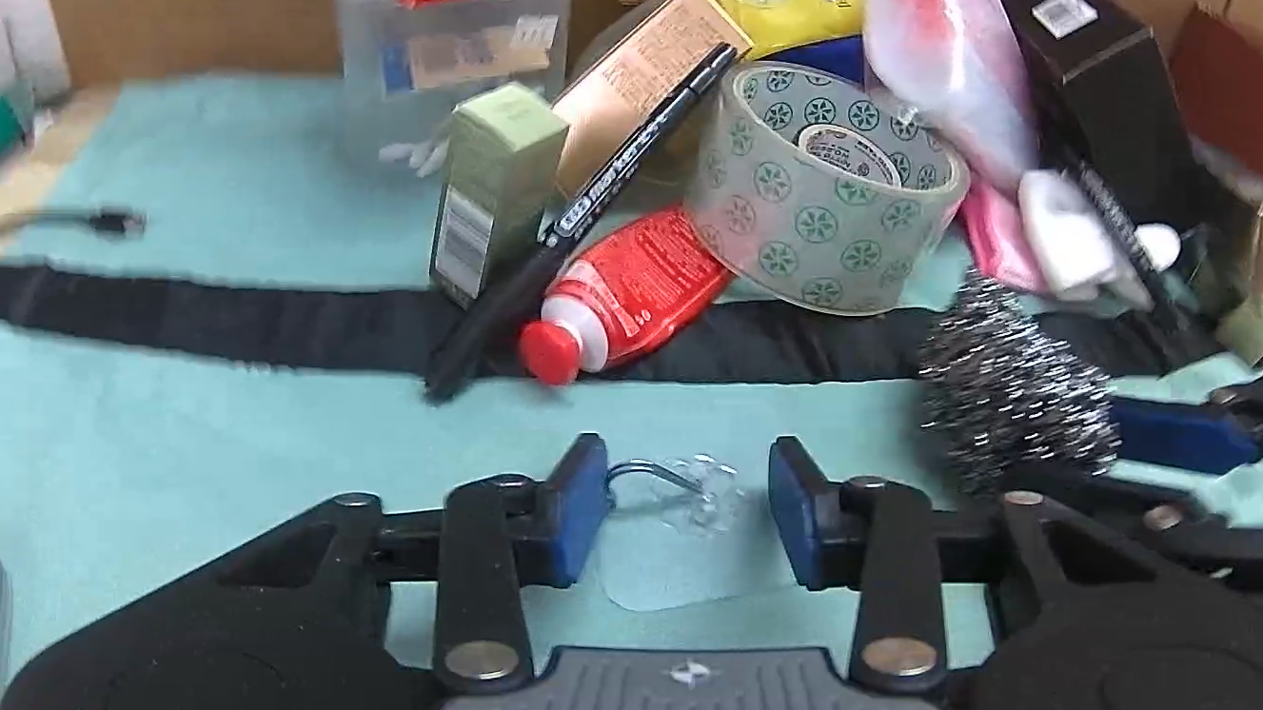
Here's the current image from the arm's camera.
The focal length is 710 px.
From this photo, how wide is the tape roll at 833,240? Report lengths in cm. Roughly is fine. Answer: 8
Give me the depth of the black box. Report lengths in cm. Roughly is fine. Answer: 23
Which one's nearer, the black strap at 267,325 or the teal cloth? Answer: teal cloth
